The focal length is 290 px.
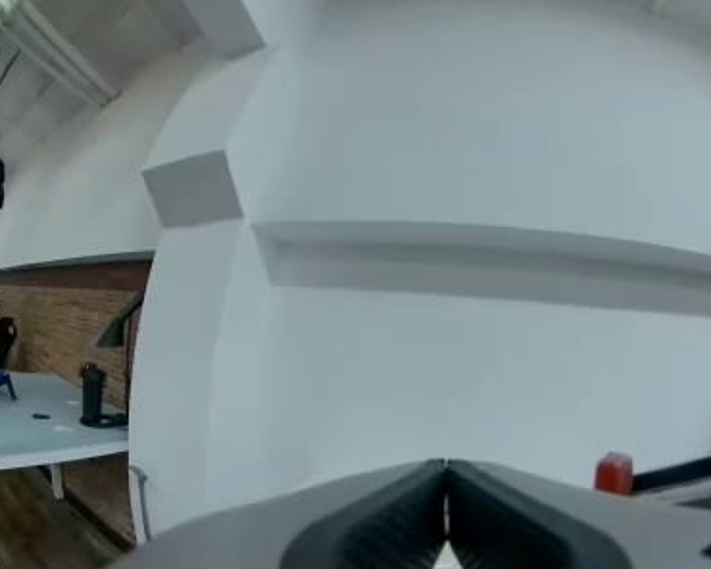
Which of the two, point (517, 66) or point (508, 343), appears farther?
point (517, 66)

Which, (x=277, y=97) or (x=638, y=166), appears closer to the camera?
(x=638, y=166)

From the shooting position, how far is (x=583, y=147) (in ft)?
2.14

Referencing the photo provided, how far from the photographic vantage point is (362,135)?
90.0cm

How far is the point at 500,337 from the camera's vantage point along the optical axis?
73.0 centimetres

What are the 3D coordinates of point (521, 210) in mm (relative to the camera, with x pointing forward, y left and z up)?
(660, -416, 205)

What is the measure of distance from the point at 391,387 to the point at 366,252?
1.407ft

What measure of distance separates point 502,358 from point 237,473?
885 millimetres

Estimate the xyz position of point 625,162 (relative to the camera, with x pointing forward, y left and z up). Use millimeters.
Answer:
(593, -761, 405)

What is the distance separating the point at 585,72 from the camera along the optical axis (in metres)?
0.73

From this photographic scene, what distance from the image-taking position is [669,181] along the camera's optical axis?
52.6 centimetres

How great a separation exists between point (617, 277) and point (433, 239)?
1.971 ft

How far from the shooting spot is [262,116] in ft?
3.03

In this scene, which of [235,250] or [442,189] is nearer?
[442,189]

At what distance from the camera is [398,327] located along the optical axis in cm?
84.1

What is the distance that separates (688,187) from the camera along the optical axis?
0.50 metres

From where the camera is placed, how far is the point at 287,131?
1.02m

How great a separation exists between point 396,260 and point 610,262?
2.257 feet

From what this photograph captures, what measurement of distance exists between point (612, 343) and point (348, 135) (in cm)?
104.4

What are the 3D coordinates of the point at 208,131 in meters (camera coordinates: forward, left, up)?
(0.878, 0.474, 0.469)

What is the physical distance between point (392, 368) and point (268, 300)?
1.587ft
